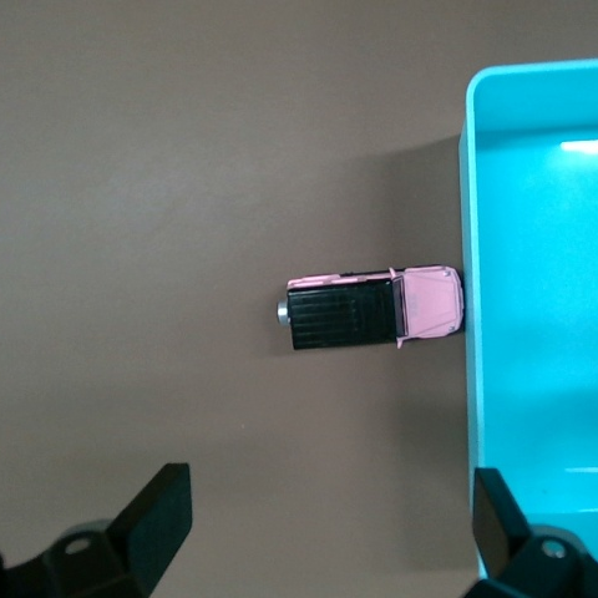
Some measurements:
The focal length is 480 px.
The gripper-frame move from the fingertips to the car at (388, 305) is 0.026 metres to the right, 0.036 metres up and 0.175 metres forward.
